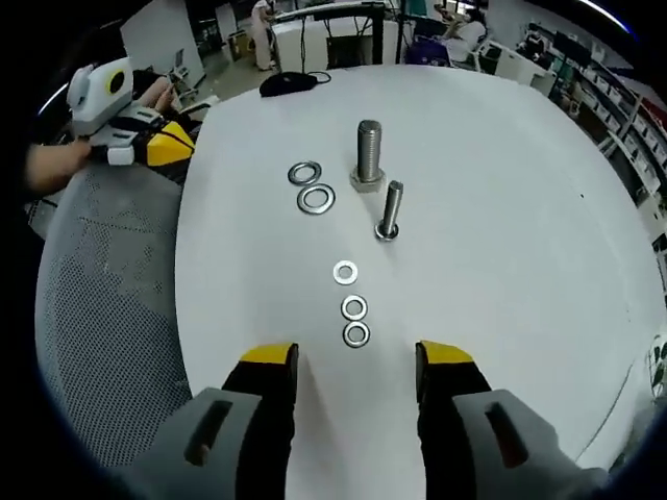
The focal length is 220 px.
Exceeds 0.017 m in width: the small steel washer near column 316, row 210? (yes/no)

Yes

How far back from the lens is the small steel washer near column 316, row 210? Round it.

About 0.20 m

